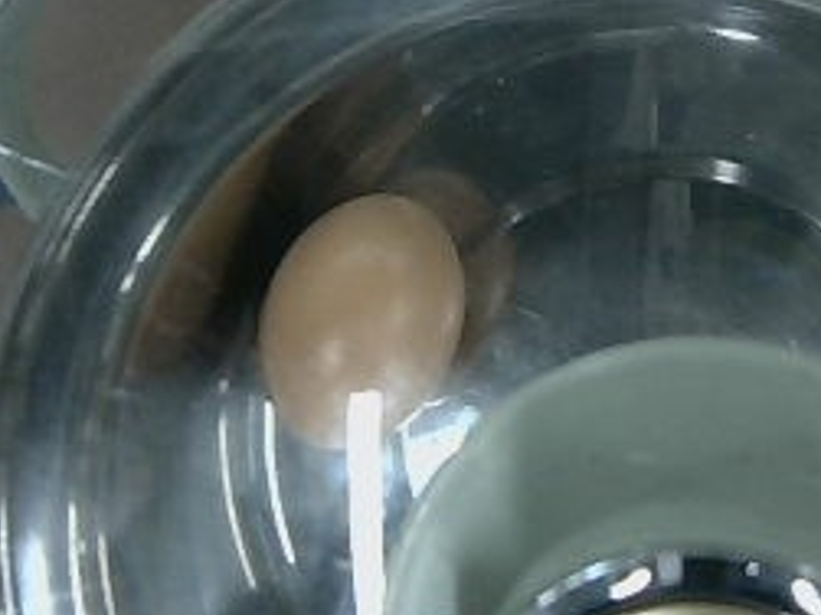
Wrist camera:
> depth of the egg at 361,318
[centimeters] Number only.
27.9
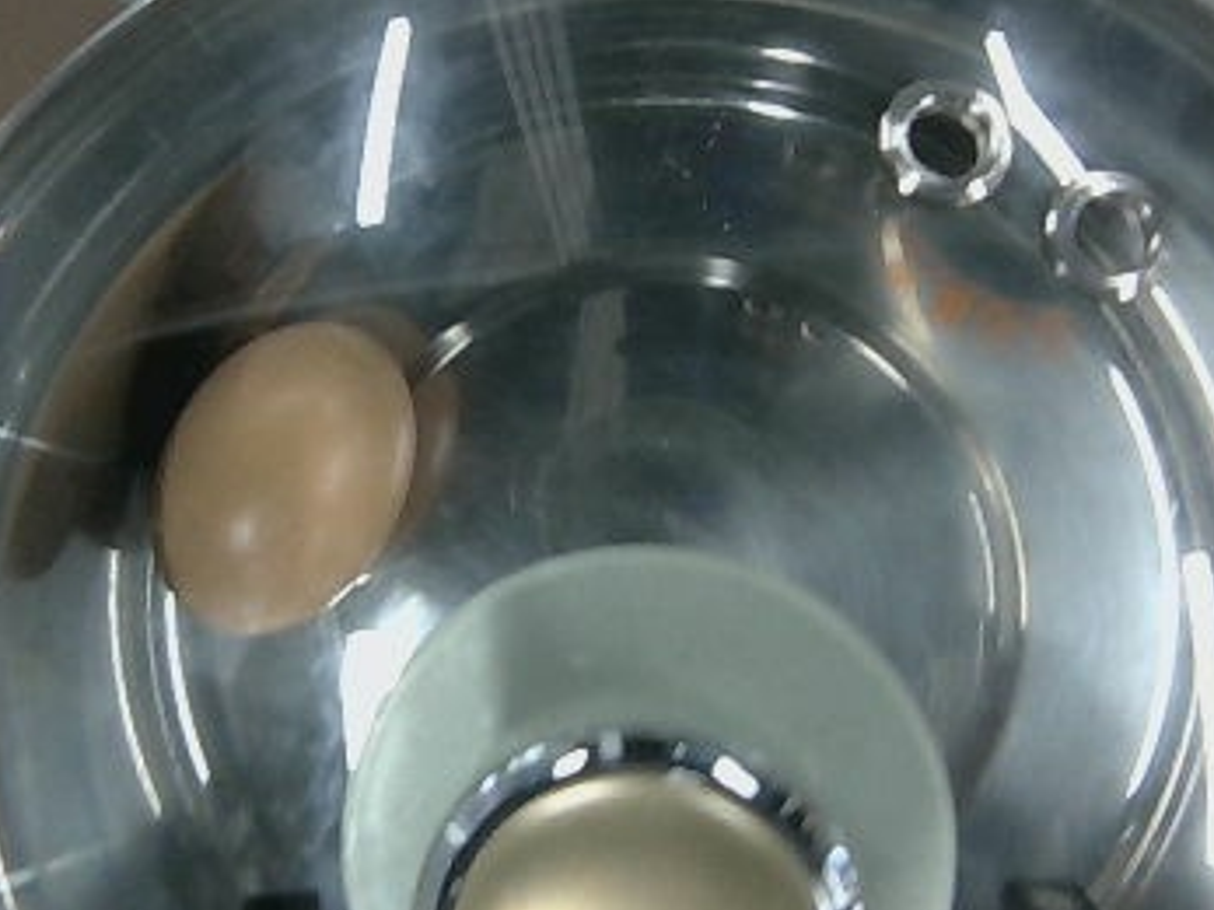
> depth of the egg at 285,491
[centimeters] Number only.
27.8
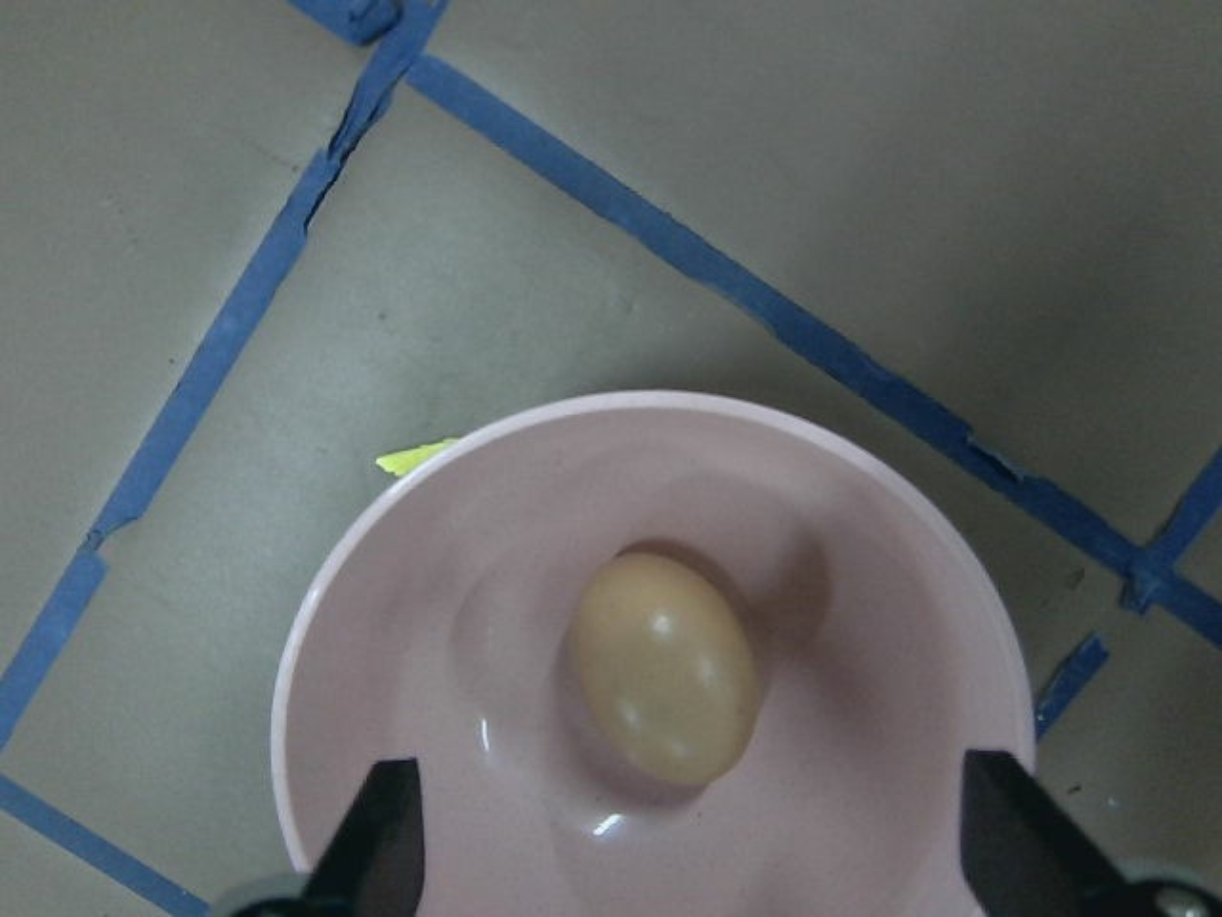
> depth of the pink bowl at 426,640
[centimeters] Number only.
22.0
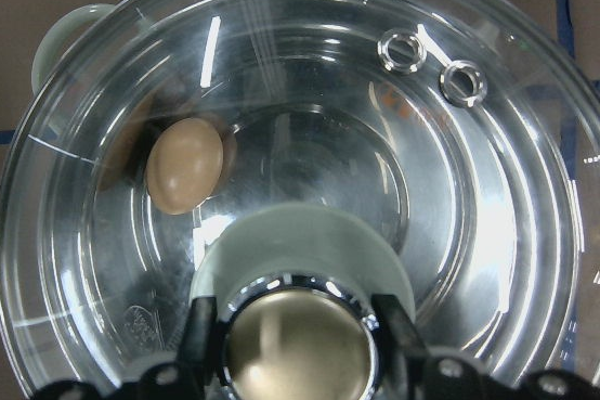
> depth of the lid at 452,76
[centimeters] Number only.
21.8
